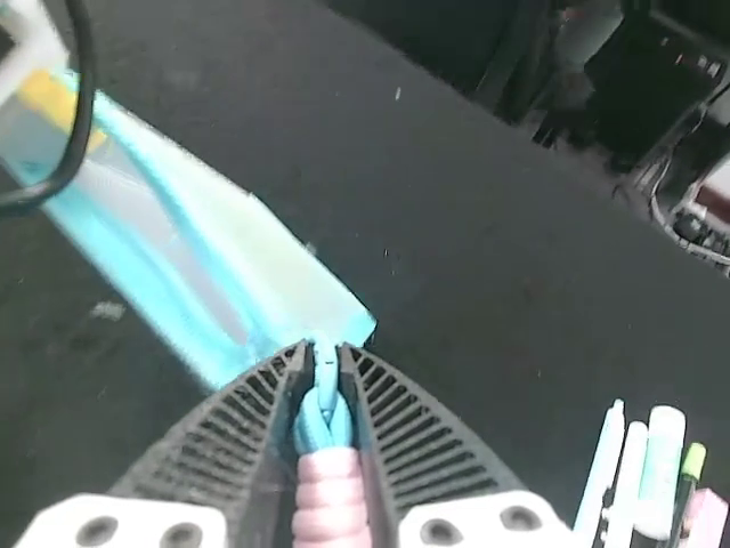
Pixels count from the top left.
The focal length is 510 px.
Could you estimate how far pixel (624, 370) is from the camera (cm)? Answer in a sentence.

I'd say 34.5 centimeters.

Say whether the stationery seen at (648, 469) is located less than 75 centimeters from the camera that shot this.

yes

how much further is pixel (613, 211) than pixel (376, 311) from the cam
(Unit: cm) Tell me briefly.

Around 8.8 centimeters deeper.

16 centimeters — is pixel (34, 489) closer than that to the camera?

no

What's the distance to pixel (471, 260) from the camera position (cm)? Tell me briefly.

Somewhere near 36.7 centimeters.

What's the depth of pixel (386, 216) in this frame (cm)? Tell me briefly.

Maybe 37.2 centimeters.

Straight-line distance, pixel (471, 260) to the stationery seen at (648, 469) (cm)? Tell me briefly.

About 17.0 centimeters.

